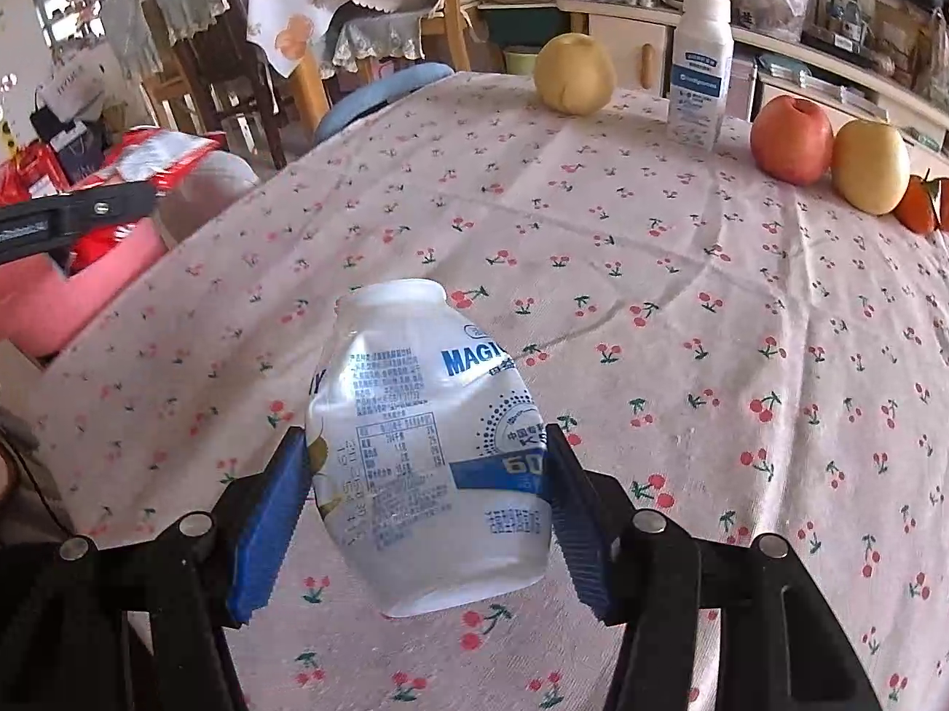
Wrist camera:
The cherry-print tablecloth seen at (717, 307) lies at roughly 19.1 cm from the camera.
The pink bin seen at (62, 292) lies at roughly 25.2 cm from the camera.
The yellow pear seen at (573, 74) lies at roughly 33.4 cm from the camera.
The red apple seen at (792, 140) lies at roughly 23.2 cm from the camera.
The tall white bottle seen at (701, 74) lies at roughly 26.3 cm from the camera.
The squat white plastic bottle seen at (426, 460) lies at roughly 9.3 cm from the camera.
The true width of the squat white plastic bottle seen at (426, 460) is 5.3 cm.
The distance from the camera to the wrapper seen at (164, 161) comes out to 18.7 cm.
